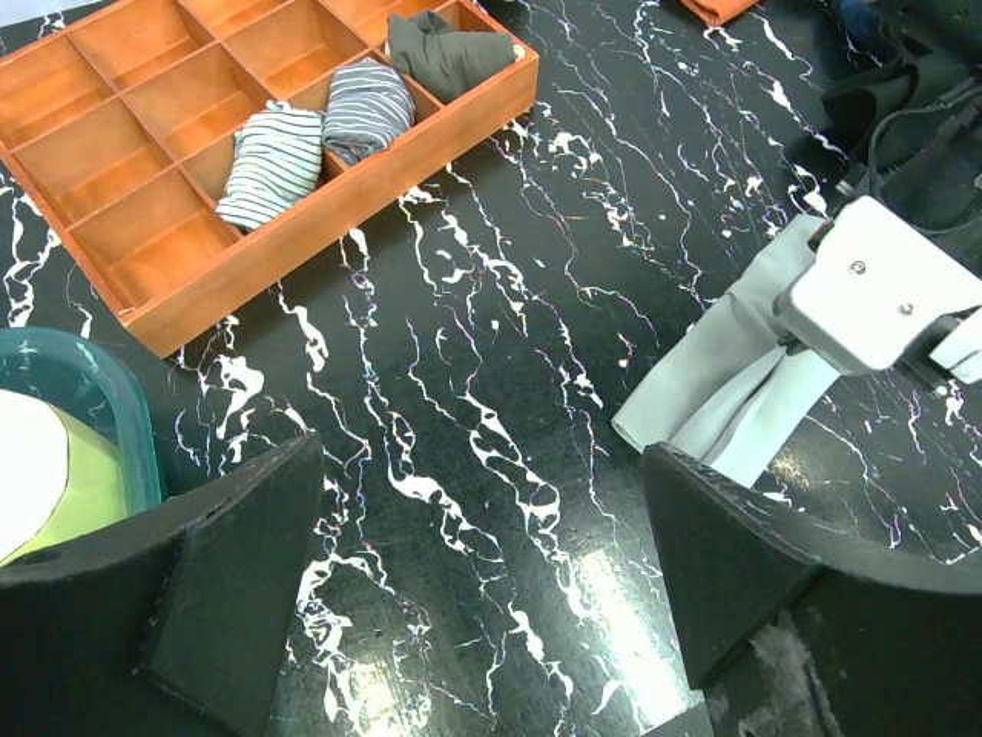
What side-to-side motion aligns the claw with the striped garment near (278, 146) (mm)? left by 142 millimetres
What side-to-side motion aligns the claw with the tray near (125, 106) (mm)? left by 268 millimetres
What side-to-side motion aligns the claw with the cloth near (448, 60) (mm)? left by 33 millimetres
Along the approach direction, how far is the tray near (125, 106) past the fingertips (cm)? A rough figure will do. 34 centimetres
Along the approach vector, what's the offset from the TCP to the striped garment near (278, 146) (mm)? 286 millimetres
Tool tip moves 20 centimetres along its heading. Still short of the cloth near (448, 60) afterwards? yep
